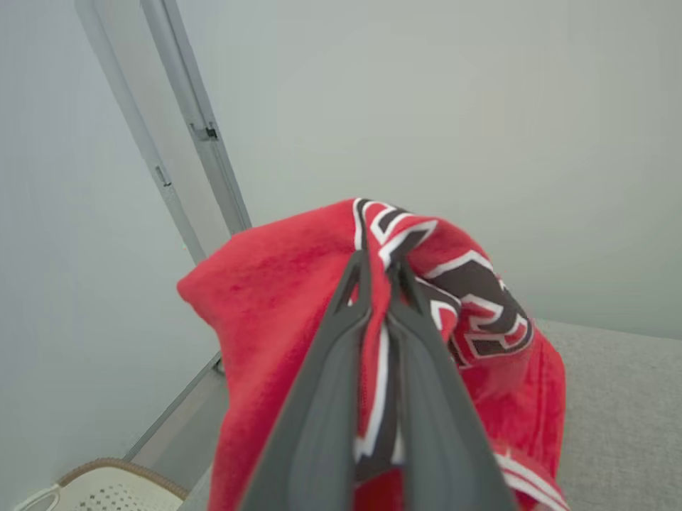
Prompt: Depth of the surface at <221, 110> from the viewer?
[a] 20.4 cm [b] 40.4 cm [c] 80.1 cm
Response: b

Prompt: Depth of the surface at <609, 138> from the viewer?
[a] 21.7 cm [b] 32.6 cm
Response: b

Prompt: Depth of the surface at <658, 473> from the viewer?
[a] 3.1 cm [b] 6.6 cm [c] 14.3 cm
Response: c

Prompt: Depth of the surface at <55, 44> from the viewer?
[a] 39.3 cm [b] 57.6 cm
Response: a

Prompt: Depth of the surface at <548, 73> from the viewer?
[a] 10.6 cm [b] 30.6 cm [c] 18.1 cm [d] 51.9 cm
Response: b

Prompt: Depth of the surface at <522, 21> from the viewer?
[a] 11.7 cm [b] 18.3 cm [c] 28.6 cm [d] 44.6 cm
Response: c

